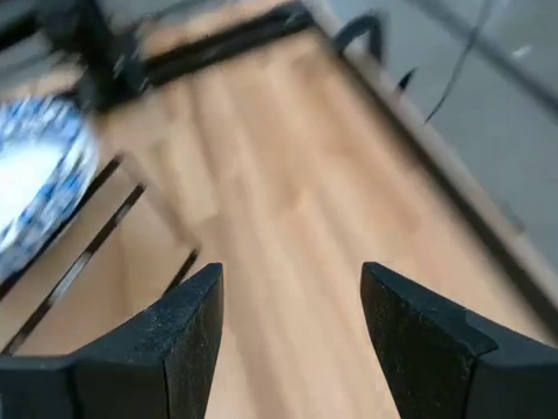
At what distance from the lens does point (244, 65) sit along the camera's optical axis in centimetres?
65.5

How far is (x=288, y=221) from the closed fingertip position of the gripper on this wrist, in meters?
0.357

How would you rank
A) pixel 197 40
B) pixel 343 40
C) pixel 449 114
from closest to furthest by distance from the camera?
pixel 343 40 → pixel 197 40 → pixel 449 114

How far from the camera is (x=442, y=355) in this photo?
0.070m

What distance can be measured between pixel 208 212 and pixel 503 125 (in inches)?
59.37

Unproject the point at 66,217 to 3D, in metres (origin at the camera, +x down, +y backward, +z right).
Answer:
(0.006, -0.284, -0.164)

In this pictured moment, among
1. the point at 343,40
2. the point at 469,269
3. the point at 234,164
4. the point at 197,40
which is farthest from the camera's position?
the point at 197,40

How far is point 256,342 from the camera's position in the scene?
1.281 feet

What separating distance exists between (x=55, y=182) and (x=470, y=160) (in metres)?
1.535

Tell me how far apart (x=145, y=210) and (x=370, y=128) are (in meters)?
0.329

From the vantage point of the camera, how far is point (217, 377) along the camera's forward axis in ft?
1.235

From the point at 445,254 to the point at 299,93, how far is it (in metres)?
0.325

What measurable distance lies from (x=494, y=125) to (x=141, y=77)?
57.40 inches

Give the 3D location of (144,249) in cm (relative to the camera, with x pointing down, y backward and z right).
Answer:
(5.1, -47.6, -17.2)

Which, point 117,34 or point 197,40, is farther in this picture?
point 197,40

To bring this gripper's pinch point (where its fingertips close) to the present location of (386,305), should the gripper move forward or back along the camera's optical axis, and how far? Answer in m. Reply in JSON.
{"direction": "back", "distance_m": 0.019}

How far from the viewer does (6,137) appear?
35.2cm

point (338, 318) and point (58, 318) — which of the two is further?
point (58, 318)

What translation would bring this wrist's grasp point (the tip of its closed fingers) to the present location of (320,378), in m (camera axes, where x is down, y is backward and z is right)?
(0.143, -0.253, 0.034)

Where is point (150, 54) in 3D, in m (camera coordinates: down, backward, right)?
(-0.302, -0.722, -0.250)

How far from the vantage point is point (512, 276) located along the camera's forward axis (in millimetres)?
383

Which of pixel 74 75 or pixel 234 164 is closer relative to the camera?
pixel 234 164

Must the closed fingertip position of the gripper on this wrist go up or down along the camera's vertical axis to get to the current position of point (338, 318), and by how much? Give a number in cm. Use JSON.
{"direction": "down", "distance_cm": 9.3}

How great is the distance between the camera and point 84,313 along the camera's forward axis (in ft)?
1.436

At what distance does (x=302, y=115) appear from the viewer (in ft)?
1.847

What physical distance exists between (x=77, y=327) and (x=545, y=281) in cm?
50.0

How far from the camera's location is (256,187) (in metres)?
0.503
